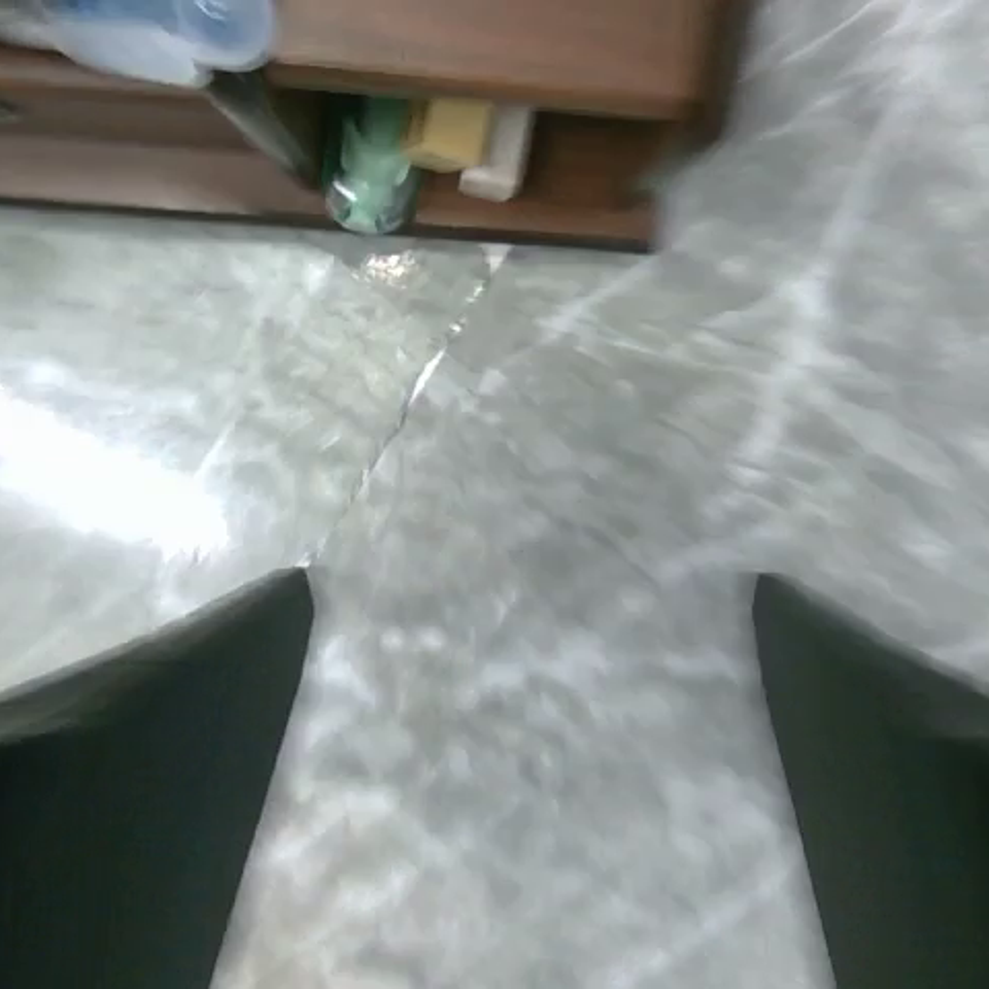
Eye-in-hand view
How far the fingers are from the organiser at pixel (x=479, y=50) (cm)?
Distance is 9.1cm.
